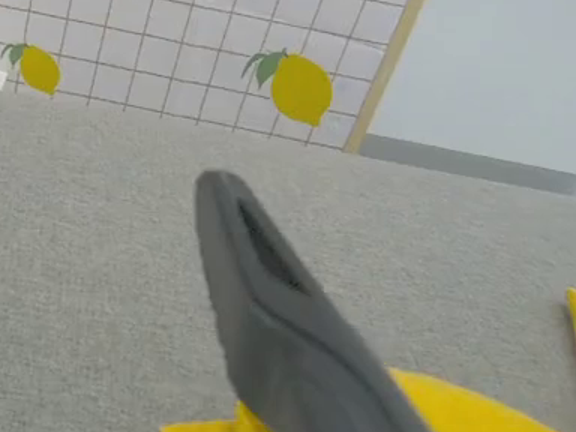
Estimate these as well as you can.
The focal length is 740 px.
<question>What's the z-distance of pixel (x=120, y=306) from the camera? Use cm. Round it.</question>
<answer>29 centimeters</answer>
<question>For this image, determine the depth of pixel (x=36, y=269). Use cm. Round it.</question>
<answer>29 centimeters</answer>
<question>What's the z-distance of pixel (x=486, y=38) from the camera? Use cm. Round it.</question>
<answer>123 centimeters</answer>
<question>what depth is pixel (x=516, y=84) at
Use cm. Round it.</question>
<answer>128 centimeters</answer>
